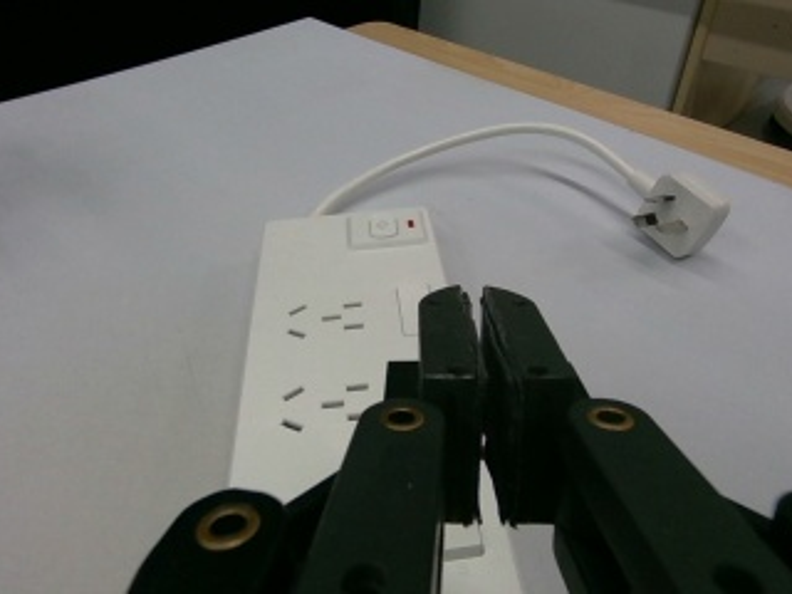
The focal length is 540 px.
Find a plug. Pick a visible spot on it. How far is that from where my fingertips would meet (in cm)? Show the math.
Where the fingertips would meet: pixel (467, 328), depth: about 11.2 cm
Plug: pixel (681, 214), depth: about 27.3 cm
Forward = object depth - fingertip depth = 27.3 - 11.2 = 16.1 cm
Right of the fingertips: about 12.2 cm
Down from the fingertips: about -4.9 cm
Distance = sqrt(forward^2 + right^2 + down^2) = sqrt(16.1^2 + 12.2^2 + (-4.9)^2) = 20.8 cm
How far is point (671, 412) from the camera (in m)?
0.216
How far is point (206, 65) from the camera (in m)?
0.512
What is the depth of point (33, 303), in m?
0.269
